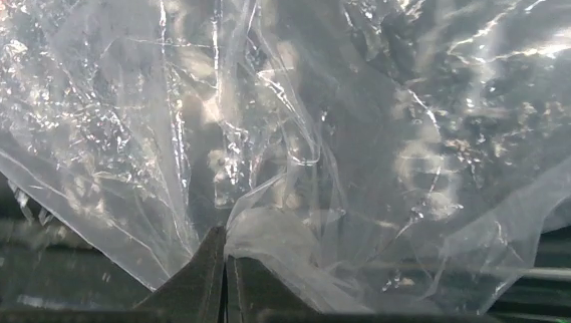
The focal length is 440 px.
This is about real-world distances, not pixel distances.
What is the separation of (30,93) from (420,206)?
23.8 cm

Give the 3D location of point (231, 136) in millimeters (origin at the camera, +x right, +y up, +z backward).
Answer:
(-28, 13, -224)

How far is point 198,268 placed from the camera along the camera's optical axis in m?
0.100

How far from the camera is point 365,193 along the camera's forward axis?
0.727 ft

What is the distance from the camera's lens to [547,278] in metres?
0.224

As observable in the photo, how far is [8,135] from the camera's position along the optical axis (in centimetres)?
26.9

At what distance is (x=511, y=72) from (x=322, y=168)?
3.47 inches

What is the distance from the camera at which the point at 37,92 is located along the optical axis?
10.12 inches

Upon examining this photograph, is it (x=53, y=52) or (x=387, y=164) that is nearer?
(x=387, y=164)

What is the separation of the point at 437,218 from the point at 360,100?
6.8cm

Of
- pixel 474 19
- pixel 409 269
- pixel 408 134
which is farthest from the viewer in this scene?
pixel 409 269

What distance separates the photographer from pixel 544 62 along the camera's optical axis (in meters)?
0.185

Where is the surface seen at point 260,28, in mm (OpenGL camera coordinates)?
(-12, 63, -209)

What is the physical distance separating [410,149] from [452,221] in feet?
0.133

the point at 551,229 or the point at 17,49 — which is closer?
the point at 551,229

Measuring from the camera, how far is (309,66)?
212 millimetres

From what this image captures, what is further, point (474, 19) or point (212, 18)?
point (212, 18)

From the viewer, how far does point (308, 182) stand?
220 millimetres

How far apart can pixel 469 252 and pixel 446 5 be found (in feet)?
0.385

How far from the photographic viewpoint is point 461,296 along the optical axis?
0.778ft

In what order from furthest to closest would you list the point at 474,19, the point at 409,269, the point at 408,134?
the point at 409,269 → the point at 408,134 → the point at 474,19

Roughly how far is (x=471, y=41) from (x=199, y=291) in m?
0.159

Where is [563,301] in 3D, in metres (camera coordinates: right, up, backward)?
(0.132, -0.067, -0.222)
